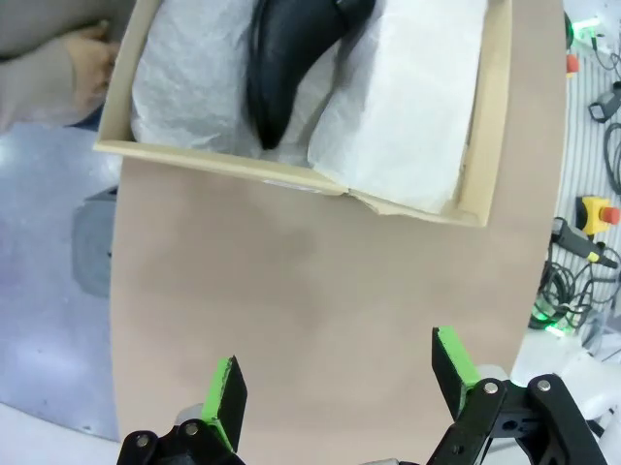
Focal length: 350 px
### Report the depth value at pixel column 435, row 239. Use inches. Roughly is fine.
17 in

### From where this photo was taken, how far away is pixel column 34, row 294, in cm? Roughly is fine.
112 cm

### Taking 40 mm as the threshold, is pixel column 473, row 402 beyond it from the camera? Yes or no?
yes

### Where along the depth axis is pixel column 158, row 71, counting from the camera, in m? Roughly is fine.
0.26 m

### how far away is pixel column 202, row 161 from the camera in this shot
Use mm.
246 mm

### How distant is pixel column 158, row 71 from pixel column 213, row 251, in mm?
202 mm

